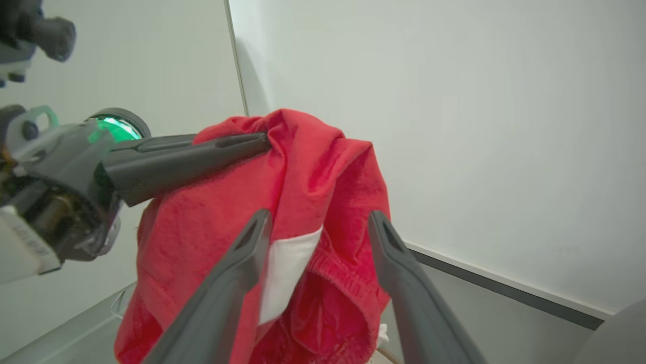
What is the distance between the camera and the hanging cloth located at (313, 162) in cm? 11.2
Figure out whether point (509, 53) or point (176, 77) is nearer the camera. point (509, 53)
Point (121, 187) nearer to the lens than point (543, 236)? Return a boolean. true
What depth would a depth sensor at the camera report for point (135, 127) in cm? 16.8
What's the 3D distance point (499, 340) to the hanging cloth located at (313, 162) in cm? 73.1
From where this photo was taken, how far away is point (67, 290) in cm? 49.6
